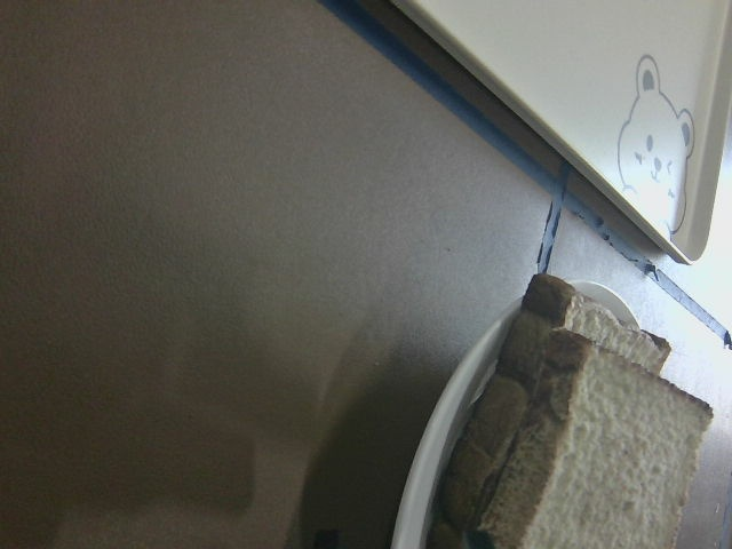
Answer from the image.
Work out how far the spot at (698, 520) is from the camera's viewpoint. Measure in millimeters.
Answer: 435
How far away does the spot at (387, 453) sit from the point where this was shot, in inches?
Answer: 8.0
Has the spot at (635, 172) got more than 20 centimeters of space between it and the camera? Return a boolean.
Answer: True
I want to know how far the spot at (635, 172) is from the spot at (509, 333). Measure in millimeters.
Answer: 191
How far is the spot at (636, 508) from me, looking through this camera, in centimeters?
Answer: 20.0
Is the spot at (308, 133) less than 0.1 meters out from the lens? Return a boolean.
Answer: False
